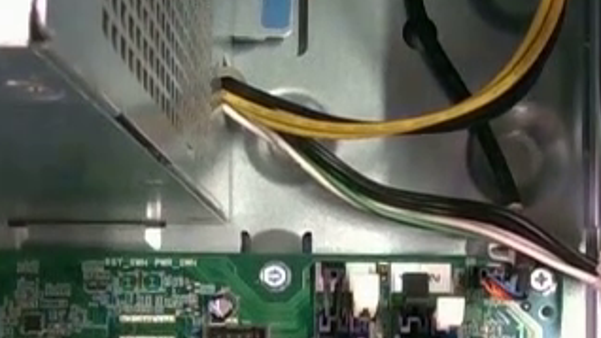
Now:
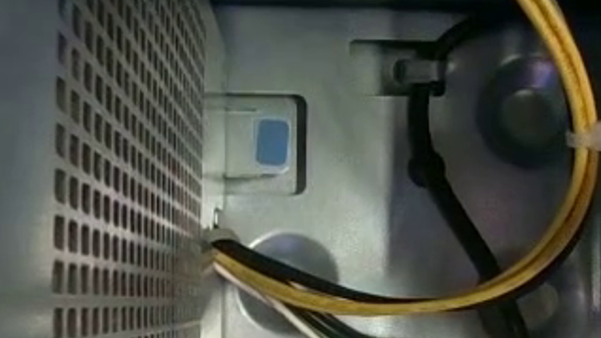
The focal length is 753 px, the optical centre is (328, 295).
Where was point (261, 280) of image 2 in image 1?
[265, 113]
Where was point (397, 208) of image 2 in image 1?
[392, 70]
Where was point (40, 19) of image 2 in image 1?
out of view
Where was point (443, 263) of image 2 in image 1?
hidden
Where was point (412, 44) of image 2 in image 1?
out of view
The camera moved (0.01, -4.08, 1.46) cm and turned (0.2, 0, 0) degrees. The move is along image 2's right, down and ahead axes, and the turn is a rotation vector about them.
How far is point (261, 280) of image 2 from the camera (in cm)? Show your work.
Match in image 1: (265, 113)
Lens distortion: small
Without the rotation = (265, 113) rotated by (-0.2, 0, 0) degrees = (265, 116)
Shift in y = 116 - 280 = -164 px
Pixels from centre = 116 - 295 = -179 px
Depth = (focal length * move down - pixels from centre * move ahead) / shift = (753 * (-4.08) - (-179) * 1.46) / (-164) = (-3072.24 - (-261.34)) / (-164) = -2810.9 / (-164) = 17.1 cm
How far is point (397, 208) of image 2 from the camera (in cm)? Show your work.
Match in image 1: (392, 70)
Lens distortion: small
Without the rotation = (392, 70) rotated by (-0.2, 0, 0) degrees = (392, 73)
Shift in y = 73 - 208 = -135 px
Pixels from centre = 73 - 295 = -222 px
Depth = (focal length * move down - pixels from centre * move ahead) / shift = (753 * (-4.08) - (-222) * 1.46) / (-135) = (-3072.24 - (-324.12)) / (-135) = -2748.12 / (-135) = 20.4 cm
